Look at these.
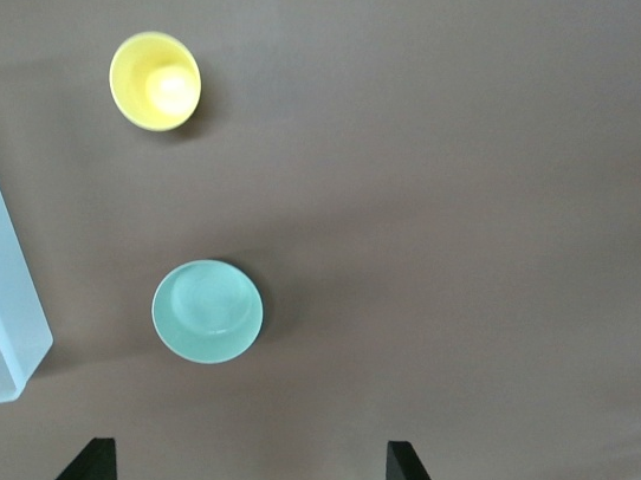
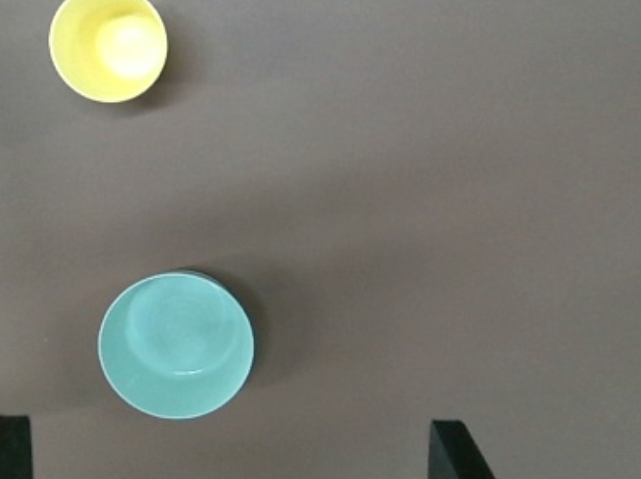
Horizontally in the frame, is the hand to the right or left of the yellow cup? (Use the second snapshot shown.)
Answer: right
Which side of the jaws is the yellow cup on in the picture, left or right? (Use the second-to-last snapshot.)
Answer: left
